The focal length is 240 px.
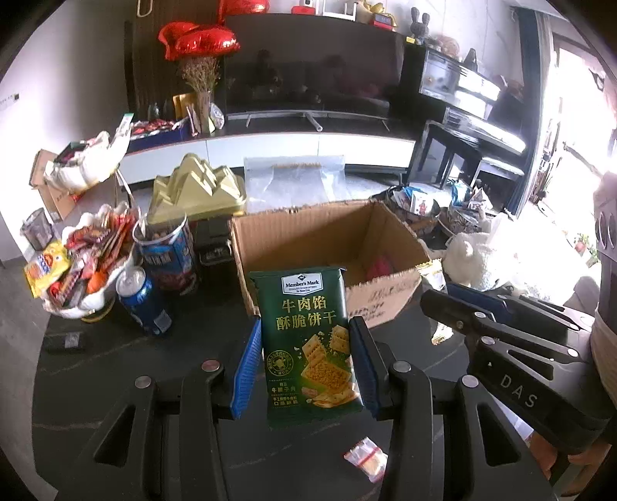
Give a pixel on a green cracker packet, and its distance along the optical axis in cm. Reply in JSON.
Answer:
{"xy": [309, 339], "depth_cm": 11.4}

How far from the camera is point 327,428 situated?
0.861ft

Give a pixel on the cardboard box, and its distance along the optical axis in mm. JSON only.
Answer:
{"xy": [328, 235], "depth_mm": 385}

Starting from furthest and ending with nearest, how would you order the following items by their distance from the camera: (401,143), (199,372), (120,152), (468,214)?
1. (401,143)
2. (468,214)
3. (120,152)
4. (199,372)

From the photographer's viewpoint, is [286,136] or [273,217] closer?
[273,217]

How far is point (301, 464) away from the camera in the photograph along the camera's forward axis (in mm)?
224

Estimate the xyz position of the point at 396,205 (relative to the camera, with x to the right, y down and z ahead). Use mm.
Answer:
(213, -133, 517)

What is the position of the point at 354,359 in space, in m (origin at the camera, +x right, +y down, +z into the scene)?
(0.023, 0.047, 0.104)

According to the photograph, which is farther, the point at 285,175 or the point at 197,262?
the point at 285,175

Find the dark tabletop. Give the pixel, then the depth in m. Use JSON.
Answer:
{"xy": [116, 370], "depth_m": 0.271}

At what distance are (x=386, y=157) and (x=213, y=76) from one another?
3.983 ft

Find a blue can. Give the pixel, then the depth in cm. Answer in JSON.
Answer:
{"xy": [143, 305], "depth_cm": 27.4}

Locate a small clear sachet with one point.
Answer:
(366, 459)

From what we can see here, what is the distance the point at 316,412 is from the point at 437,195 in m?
1.93

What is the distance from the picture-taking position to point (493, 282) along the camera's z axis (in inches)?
15.81

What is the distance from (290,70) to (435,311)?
1.57m

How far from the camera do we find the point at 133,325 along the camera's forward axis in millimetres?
333

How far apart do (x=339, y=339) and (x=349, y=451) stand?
250 mm

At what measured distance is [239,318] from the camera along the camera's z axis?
37.1cm

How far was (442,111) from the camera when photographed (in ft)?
3.39

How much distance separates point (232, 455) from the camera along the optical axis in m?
0.22

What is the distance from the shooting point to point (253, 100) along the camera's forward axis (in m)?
1.22
